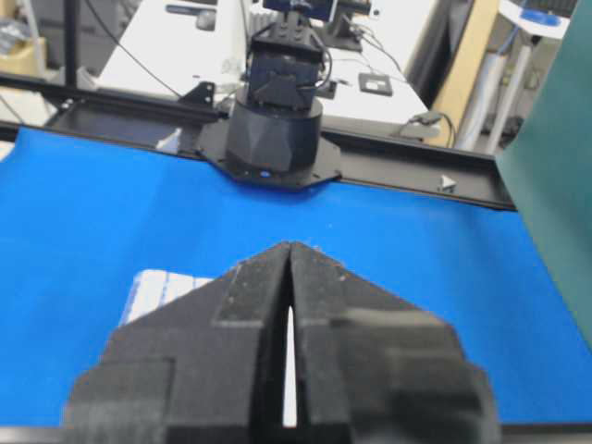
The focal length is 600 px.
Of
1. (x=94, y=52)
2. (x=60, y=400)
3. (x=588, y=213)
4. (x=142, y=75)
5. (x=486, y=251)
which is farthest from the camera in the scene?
(x=94, y=52)

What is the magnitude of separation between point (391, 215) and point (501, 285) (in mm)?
173

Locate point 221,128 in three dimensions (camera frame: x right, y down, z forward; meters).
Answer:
(-0.106, -0.154, 0.902)

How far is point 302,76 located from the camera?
2.357 ft

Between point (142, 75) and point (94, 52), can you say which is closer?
point (142, 75)

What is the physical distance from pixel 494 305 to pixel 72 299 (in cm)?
43.7

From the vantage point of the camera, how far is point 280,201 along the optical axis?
2.572ft

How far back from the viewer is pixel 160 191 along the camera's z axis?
75.5 centimetres

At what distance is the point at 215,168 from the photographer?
830 millimetres

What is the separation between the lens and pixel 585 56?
0.601m

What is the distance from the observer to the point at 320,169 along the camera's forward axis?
84.2 centimetres

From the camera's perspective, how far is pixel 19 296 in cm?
55.1

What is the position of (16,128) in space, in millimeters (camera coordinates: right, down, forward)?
(-386, -143, 840)

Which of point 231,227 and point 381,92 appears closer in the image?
point 231,227

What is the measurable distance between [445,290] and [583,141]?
209 mm

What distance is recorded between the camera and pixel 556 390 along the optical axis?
55.6 cm

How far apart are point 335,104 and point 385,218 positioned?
46.0cm

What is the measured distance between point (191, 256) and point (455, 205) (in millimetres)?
403

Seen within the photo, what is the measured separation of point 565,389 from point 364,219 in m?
0.316

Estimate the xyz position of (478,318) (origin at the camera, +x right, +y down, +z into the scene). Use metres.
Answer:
(0.196, 0.093, 0.633)

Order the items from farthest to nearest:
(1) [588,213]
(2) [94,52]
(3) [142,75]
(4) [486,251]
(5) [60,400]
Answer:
1. (2) [94,52]
2. (3) [142,75]
3. (4) [486,251]
4. (1) [588,213]
5. (5) [60,400]

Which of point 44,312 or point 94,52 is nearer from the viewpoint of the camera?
point 44,312

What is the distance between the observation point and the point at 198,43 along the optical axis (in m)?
1.374
